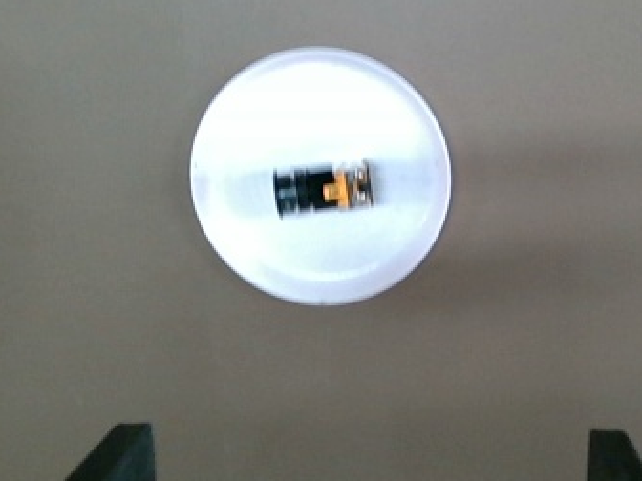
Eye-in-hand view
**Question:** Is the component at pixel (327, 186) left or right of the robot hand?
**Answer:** left

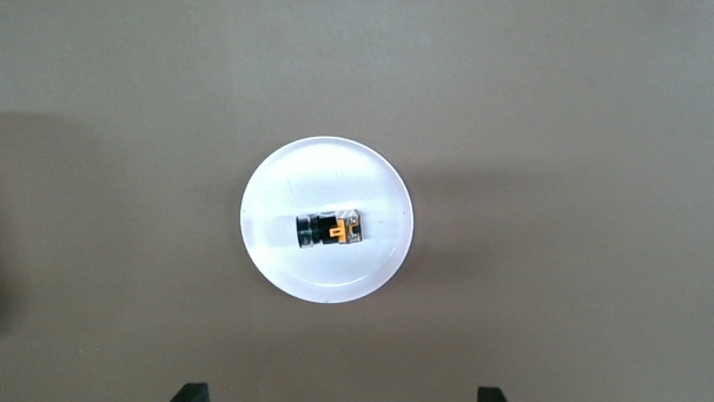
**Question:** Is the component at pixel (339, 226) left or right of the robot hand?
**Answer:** left

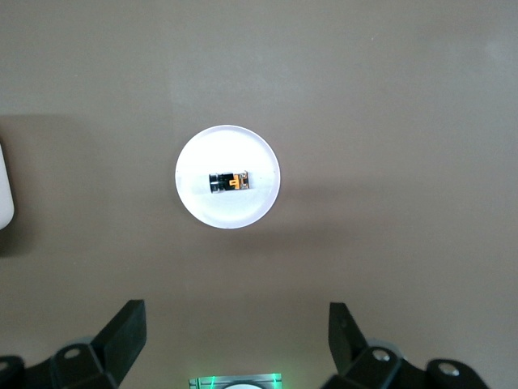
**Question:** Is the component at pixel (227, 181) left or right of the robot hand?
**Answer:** left

